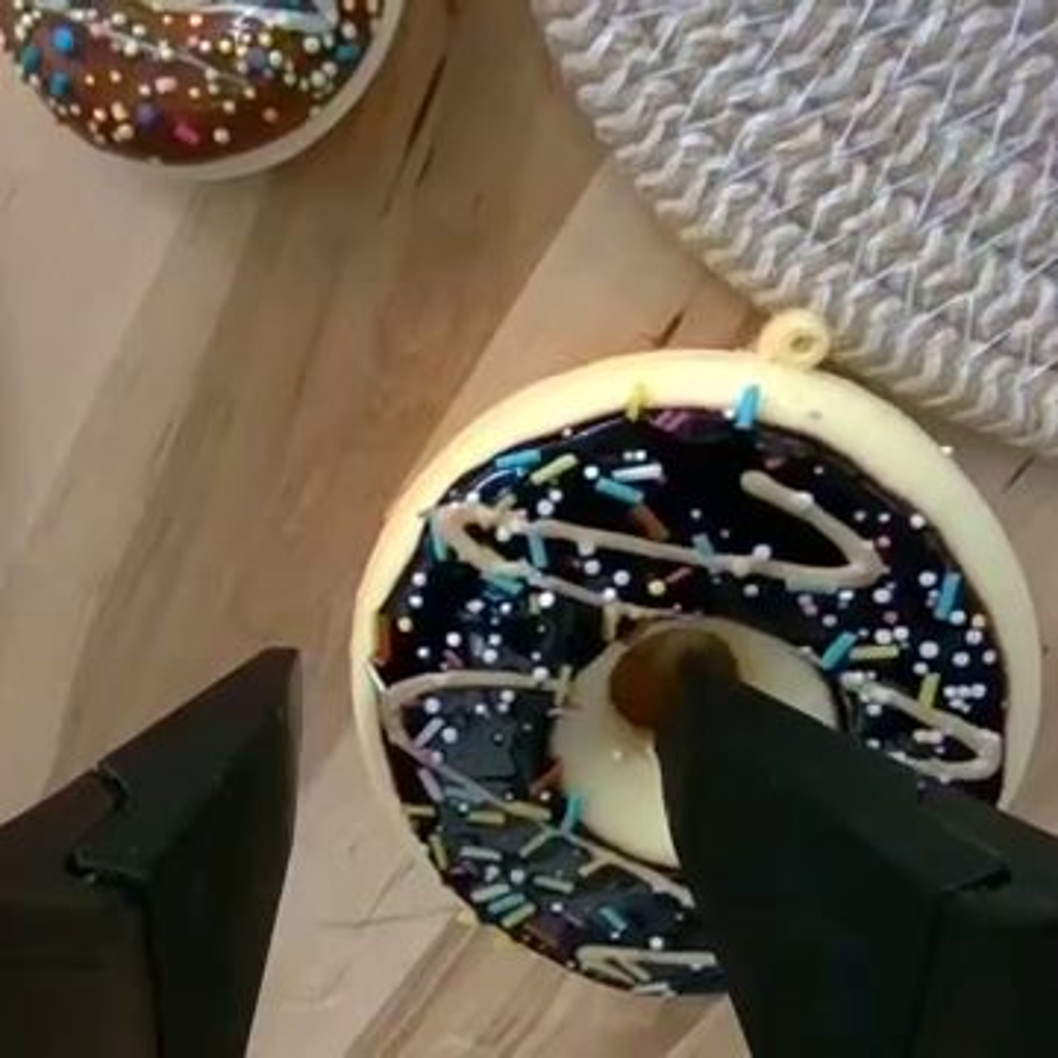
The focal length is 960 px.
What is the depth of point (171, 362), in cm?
13.2
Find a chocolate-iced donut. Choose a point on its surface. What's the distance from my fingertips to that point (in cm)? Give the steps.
Where the fingertips would meet: at (495, 704), depth ≈ 11.0 cm
Chocolate-iced donut: at (201, 86), depth ≈ 10.4 cm
Ahead = object depth − fingertip depth = 10.4 − 11.0 = -0.6 cm
Right of the fingertips ≈ -3.3 cm
Down from the fingertips ≈ -6.9 cm
Distance = √(ahead² + right² + down²) = √((-0.6)² + (-3.3)² + (-6.9)²) = 7.7 cm
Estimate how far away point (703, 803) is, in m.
0.09
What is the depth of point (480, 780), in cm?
11.3
